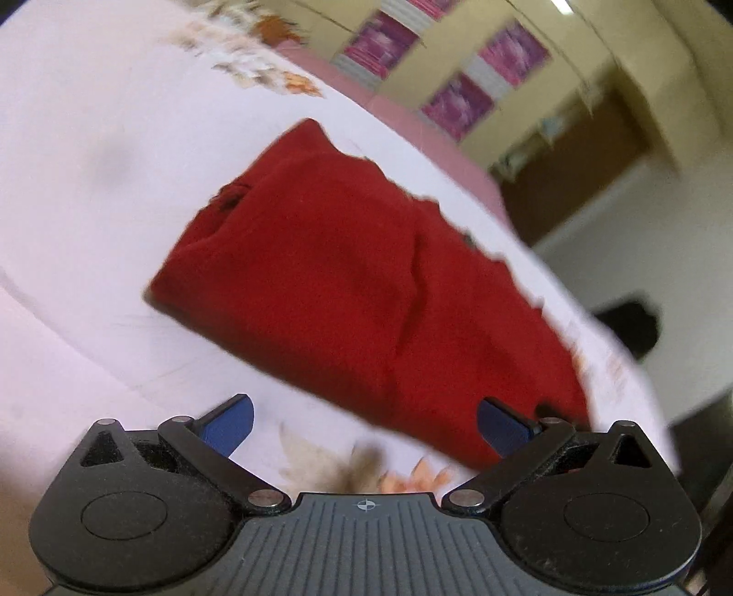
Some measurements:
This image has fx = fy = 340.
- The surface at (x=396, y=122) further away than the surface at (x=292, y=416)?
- Yes
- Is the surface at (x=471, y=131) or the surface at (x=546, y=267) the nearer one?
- The surface at (x=471, y=131)
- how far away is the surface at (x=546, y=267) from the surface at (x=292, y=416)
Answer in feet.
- 12 feet
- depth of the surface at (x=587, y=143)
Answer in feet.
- 8 feet
